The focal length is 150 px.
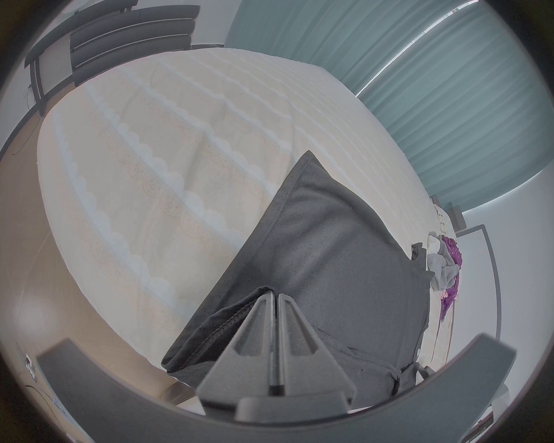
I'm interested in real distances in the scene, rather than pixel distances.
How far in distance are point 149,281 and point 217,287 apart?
0.06 m

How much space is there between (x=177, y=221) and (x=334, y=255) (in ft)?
0.61

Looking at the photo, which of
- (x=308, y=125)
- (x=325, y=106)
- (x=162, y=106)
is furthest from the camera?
(x=325, y=106)

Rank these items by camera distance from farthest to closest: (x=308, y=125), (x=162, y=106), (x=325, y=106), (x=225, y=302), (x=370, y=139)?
(x=370, y=139) > (x=325, y=106) > (x=308, y=125) > (x=162, y=106) > (x=225, y=302)

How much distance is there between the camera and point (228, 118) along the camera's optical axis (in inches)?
7.38

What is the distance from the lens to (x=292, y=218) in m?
0.17

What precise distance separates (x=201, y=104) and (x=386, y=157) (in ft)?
2.17

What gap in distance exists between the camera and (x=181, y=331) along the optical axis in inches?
3.73

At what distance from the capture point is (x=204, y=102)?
7.03 inches

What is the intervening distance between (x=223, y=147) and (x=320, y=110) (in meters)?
0.33

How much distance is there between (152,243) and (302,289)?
0.502ft

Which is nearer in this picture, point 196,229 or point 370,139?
point 196,229

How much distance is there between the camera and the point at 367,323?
18.1 centimetres

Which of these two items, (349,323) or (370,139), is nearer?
(349,323)

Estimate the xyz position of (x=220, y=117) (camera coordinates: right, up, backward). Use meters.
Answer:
(-0.081, 0.150, -0.181)

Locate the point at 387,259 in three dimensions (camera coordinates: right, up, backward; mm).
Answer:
(222, -75, -251)

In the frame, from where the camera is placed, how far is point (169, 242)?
113 mm

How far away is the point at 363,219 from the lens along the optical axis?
23.8 cm

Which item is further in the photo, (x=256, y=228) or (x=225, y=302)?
(x=256, y=228)

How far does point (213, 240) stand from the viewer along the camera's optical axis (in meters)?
0.13

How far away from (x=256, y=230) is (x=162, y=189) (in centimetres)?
10.3

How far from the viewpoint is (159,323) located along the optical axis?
8.9 cm

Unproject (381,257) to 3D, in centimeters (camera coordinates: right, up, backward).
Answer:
(19.6, -6.8, -24.1)
